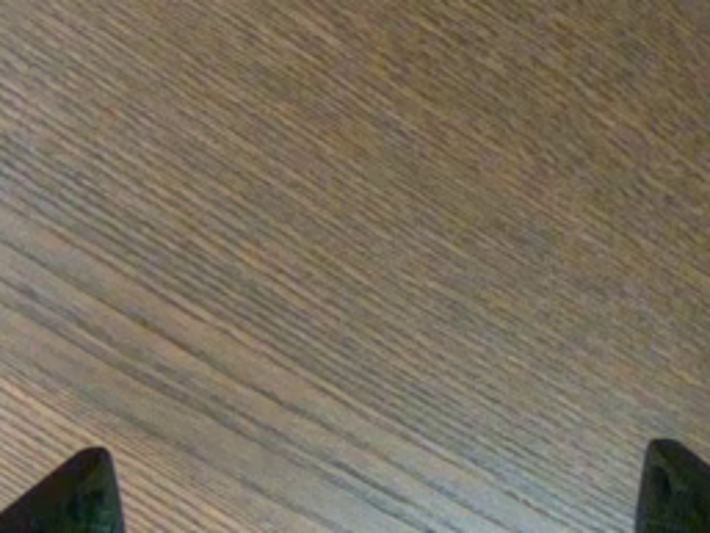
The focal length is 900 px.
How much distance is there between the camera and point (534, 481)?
0.670 ft

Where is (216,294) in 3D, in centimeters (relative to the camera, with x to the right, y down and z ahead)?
(-3.0, 0.6, 19.8)

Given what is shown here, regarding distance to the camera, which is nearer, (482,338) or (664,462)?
(664,462)

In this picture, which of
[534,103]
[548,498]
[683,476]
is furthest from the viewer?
[548,498]

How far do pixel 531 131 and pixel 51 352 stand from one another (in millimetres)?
115

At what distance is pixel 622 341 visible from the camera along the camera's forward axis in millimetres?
195

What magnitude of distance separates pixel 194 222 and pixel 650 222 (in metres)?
0.097

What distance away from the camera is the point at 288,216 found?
0.192m

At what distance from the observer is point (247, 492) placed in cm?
20.9

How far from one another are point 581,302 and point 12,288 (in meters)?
0.124

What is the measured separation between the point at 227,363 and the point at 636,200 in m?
0.095

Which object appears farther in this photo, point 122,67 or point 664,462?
point 122,67

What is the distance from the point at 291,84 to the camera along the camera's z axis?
185mm

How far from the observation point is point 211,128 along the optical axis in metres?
0.189

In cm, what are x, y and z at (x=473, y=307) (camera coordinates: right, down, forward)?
(2.6, 0.9, 19.5)

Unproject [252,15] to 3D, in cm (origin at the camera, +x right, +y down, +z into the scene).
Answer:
(-2.1, -5.2, 18.2)

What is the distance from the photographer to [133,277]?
19.8 cm

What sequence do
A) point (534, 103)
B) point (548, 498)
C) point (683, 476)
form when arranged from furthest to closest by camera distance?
point (548, 498) → point (534, 103) → point (683, 476)

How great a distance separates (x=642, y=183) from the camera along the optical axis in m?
0.186

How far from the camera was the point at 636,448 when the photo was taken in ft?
0.660

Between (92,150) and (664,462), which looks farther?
(92,150)

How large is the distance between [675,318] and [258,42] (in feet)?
0.350
